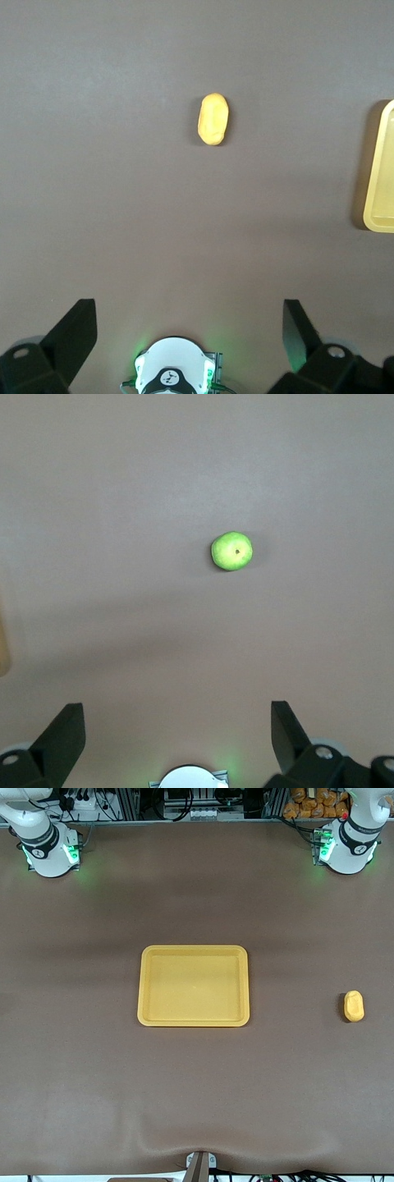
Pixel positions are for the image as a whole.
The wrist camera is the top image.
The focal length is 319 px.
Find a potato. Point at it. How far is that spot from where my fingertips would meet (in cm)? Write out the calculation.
Where the fingertips would meet: pixel (190, 320), depth ≈ 16.4 cm
Potato: pixel (213, 120), depth ≈ 56.1 cm
Forward = object depth - fingertip depth = 56.1 - 16.4 = 39.7 cm
Right of the fingertips ≈ 1.7 cm
Down from the fingertips ≈ -20.4 cm
Straight-line distance = √(forward² + right² + down²) = √(39.7² + 1.7² + (-20.4)²) = 44.7 cm
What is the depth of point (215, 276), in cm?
69.7
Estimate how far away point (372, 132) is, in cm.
61.5
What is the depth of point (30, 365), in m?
0.099
